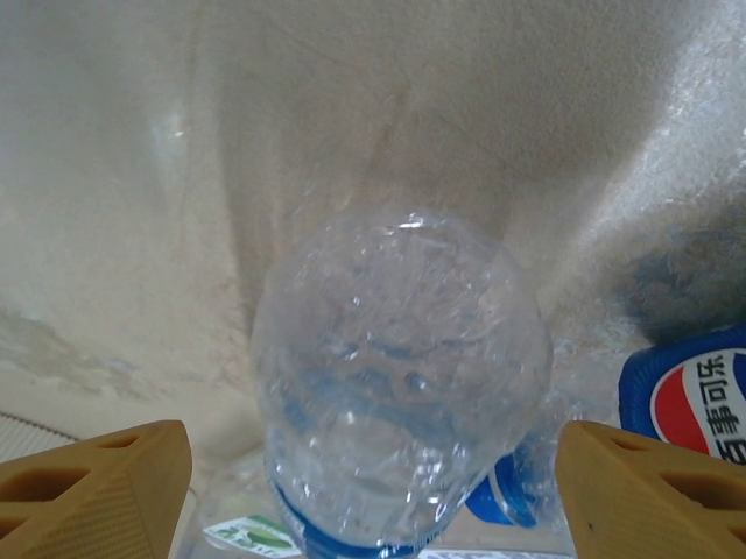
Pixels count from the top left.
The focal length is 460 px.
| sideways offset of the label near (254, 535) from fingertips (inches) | 3 to the left |
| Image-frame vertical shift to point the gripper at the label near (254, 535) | down |
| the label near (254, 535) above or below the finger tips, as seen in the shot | below |
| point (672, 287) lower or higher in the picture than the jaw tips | higher |
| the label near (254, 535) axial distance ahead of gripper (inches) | 4 |
